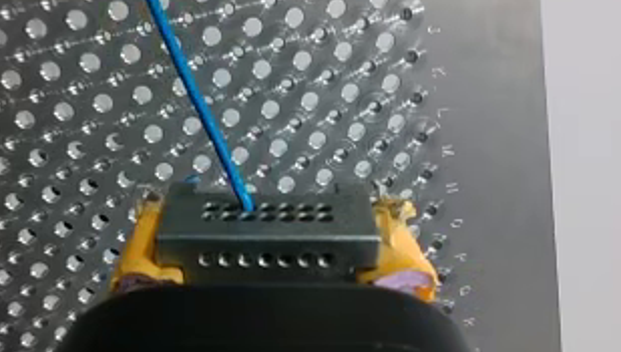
Of the connector at (266, 226) and the point at (294, 37), the one in front from the camera's view is the connector at (266, 226).
Along the camera's viewing axis, the point at (581, 232) is 0.341 m out.
The scene depth at the point at (145, 117) is 0.294 m.
The point at (294, 248) is at a depth of 0.116 m.
In this image, the depth of the point at (465, 69) is roughly 0.297 m.
Between the point at (581, 232) and the connector at (266, 226), the distance is 0.272 m.
